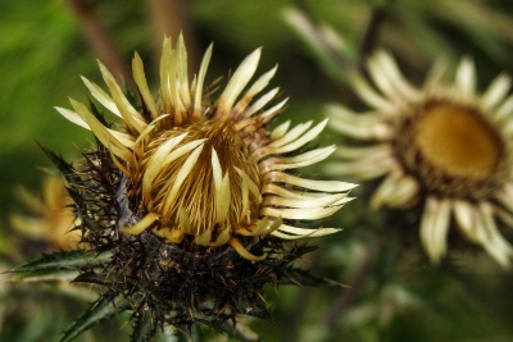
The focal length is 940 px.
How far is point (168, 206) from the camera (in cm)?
9.1
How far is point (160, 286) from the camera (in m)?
0.09
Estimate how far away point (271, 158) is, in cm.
10.0
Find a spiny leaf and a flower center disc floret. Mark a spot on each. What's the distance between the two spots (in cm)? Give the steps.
Spiny leaf: pixel (64, 261), depth ≈ 9.6 cm
Flower center disc floret: pixel (203, 183), depth ≈ 9.3 cm
Difference across the image ≈ 1.7 cm
Depth difference = 9.6 - 9.3 = 0.3 cm
Total distance = √(difference across the image² + depth difference²) = √(1.7² + 0.3²) = 1.7 cm
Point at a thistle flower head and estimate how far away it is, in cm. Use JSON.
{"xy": [194, 195], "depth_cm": 9.3}
